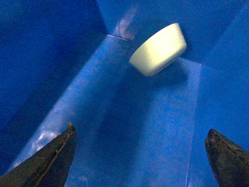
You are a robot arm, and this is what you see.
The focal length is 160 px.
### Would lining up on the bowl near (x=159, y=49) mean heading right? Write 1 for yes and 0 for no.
1

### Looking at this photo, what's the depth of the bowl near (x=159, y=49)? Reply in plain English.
From the viewpoint of this photo, the bowl near (x=159, y=49) is 27.4 centimetres away.

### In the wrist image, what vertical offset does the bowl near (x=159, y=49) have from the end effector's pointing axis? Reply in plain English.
The up/down offset of the bowl near (x=159, y=49) from the tool axis, in the gripper's own frame, is 0.6 centimetres up.

